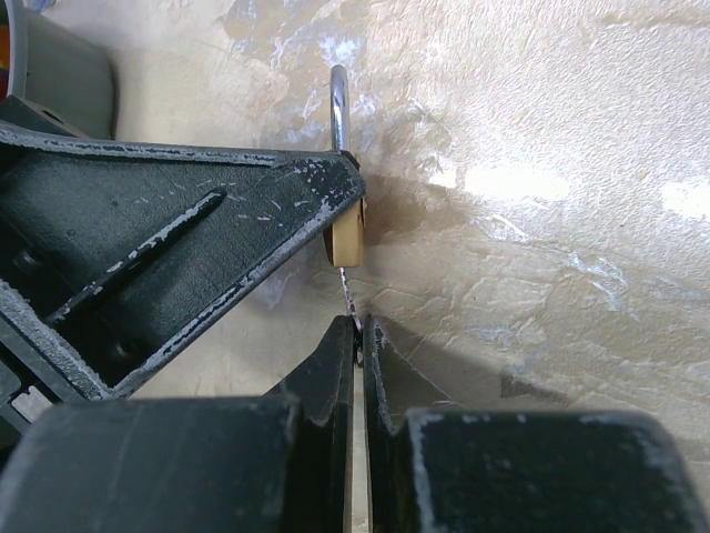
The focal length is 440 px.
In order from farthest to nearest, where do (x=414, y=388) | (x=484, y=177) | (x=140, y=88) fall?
(x=140, y=88) → (x=484, y=177) → (x=414, y=388)

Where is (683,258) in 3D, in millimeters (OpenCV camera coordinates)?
(73, -3, 99)

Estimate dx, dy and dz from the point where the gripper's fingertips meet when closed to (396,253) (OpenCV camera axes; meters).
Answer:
(0.013, -0.025, 0.001)

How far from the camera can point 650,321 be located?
0.336 feet

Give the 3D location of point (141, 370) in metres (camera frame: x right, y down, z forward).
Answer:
(-0.050, 0.022, 0.098)

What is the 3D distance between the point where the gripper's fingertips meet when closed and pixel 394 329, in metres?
0.012

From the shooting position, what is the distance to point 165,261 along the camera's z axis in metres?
0.108

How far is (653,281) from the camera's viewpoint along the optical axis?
0.335 ft

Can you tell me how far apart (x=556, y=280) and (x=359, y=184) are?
0.058 meters

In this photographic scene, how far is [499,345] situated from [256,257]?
7.3 centimetres

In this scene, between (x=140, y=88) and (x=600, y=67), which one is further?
(x=140, y=88)

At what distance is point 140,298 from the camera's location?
0.352 feet

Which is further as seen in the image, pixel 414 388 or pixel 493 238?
pixel 493 238

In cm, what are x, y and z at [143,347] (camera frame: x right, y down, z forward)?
(-5.4, 1.8, 10.7)

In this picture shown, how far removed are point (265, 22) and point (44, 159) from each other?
134 mm

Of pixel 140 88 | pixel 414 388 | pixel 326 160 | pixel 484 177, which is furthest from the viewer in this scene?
pixel 140 88

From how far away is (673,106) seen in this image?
0.100 metres

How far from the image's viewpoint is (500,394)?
12.6 cm

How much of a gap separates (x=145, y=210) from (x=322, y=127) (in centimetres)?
8.8

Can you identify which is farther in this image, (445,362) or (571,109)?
(445,362)

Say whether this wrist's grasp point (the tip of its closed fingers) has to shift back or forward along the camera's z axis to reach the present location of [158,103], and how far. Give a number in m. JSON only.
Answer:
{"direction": "forward", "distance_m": 0.117}

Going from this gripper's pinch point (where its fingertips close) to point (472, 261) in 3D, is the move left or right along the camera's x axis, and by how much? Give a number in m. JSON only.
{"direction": "right", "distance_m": 0.034}

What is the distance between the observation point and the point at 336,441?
0.205 ft

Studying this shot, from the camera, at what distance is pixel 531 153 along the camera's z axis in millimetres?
121

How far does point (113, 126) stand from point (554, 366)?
328 mm

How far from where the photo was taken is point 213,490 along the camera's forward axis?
0.030m

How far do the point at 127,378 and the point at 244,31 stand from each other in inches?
7.11
